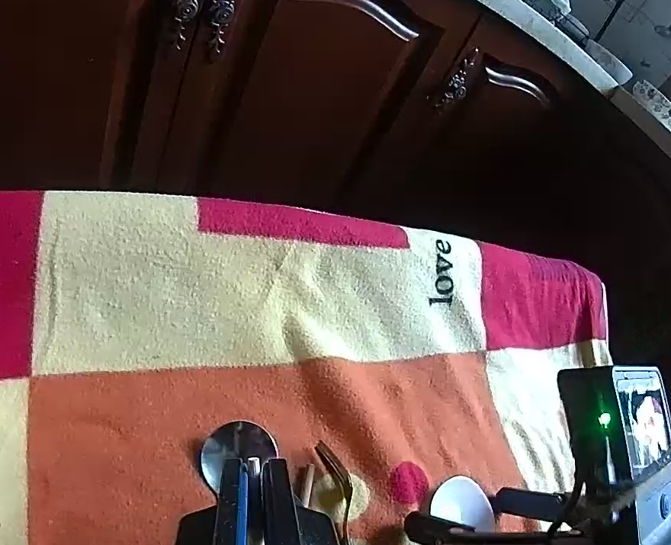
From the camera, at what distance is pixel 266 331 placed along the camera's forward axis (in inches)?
11.52

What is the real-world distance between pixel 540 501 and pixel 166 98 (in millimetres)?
650

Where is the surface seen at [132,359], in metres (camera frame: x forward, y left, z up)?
(0.247, 0.115, -0.048)

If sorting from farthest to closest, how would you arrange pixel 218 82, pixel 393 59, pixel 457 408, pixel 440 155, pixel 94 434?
pixel 440 155
pixel 393 59
pixel 218 82
pixel 457 408
pixel 94 434

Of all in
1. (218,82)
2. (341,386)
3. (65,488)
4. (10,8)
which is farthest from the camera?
(218,82)

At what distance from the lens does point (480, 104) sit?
0.808 metres

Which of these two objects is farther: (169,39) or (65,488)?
(169,39)

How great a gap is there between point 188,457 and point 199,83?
55.3 cm

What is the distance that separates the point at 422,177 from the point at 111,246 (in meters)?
0.745

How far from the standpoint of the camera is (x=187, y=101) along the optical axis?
63.4cm

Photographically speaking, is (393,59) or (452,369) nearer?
(452,369)

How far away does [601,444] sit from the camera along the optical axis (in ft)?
0.552

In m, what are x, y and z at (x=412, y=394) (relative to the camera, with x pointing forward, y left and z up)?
(0.329, -0.057, -0.086)

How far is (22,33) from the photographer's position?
44.9 cm

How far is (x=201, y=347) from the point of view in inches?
10.60

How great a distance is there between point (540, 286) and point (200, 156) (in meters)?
0.530

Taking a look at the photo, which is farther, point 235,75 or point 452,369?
point 235,75

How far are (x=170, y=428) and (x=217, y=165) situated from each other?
0.579 metres

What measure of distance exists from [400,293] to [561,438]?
212mm

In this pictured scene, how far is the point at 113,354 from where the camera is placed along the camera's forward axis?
24.2cm

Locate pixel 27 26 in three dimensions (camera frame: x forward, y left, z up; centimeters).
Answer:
(44.6, 36.1, 34.0)

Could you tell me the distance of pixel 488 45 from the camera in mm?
712

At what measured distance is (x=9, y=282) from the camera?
0.714ft
